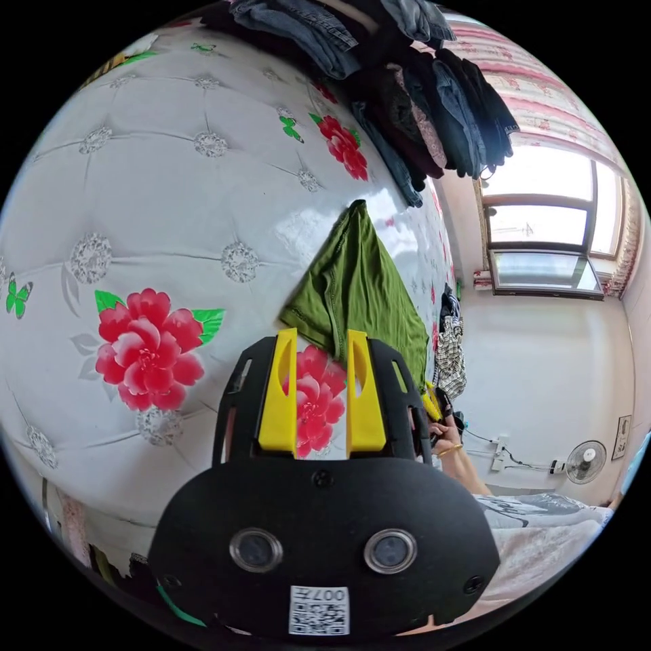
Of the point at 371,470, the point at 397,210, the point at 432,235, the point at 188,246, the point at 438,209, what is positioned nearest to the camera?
the point at 371,470

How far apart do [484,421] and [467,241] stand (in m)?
1.905

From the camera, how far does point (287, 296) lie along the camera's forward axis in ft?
0.622

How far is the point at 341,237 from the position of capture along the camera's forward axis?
0.240 m

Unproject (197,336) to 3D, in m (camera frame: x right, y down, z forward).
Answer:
(-0.099, 0.004, 0.126)

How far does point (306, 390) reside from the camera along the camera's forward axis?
21.2 centimetres

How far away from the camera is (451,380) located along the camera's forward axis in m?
0.896

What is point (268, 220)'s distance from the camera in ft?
0.548

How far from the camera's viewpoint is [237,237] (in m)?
0.145

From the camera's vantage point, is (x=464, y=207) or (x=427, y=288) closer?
(x=427, y=288)

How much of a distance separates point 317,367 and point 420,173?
0.673 metres

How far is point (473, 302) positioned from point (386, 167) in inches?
90.79

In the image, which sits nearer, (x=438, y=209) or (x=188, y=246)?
(x=188, y=246)

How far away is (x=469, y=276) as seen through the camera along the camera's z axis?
1.968 meters

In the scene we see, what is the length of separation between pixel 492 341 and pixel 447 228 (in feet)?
4.373

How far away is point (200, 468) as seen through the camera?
4.51 inches

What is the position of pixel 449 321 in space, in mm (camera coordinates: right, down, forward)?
(687, -53, 947)

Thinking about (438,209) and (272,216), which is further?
(438,209)

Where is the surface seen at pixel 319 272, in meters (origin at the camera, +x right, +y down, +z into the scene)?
(-0.010, -0.068, 0.216)

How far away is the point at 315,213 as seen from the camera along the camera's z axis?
214mm

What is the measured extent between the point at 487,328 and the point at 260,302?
2.493 m

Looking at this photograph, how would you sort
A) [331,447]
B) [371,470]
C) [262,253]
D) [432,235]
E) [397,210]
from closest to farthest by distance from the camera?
[371,470], [262,253], [331,447], [397,210], [432,235]

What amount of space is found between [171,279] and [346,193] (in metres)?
0.282
